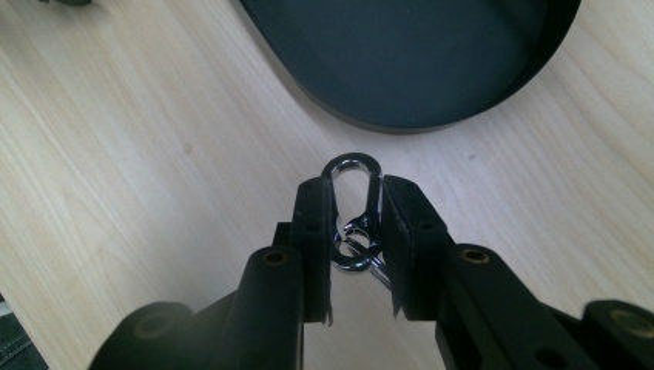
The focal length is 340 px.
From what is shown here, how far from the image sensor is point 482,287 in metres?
0.06

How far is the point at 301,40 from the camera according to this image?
0.19m

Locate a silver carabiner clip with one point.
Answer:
(352, 159)

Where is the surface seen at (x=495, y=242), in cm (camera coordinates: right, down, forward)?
(9.4, 3.2, 18.5)

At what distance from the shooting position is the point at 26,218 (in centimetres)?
20.5

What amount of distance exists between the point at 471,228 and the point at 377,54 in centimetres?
11.0

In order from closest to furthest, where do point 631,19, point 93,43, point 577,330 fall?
point 577,330, point 631,19, point 93,43

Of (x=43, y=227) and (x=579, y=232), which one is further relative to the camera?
(x=43, y=227)

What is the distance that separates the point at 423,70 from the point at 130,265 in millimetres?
204

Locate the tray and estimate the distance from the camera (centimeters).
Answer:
(432,47), 18.3 centimeters

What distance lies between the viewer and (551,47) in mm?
157

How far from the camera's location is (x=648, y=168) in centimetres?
17.9

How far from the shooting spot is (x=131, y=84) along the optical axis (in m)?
0.20

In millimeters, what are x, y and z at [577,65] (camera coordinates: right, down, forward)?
(137, -65, 181)

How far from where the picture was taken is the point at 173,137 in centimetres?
19.7

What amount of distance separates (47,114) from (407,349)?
25.7 centimetres

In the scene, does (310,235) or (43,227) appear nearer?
(310,235)

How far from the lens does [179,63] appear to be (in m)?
0.20
